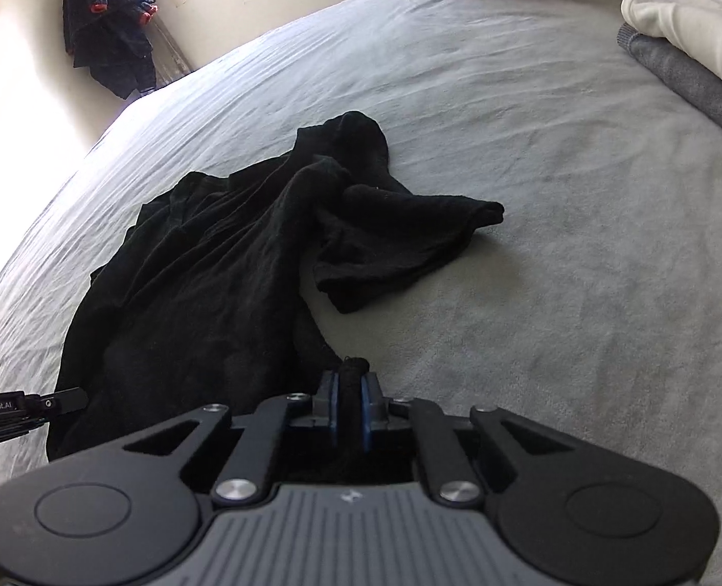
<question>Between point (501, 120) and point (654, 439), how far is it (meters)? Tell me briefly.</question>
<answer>Point (501, 120) lies at a distance from point (654, 439) of about 0.249 meters.</answer>
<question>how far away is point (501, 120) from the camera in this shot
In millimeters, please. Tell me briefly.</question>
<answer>Along the camera's viewing axis, point (501, 120) is 263 millimeters out.</answer>
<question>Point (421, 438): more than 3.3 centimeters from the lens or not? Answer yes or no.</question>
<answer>yes</answer>
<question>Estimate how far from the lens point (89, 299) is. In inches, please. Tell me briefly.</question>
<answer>Looking through the camera, point (89, 299) is about 11.4 inches away.</answer>
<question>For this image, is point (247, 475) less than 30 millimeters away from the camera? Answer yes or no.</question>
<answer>no</answer>
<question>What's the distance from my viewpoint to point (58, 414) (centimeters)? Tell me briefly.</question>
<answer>In this image, the depth of point (58, 414) is roughly 20.3 centimeters.</answer>
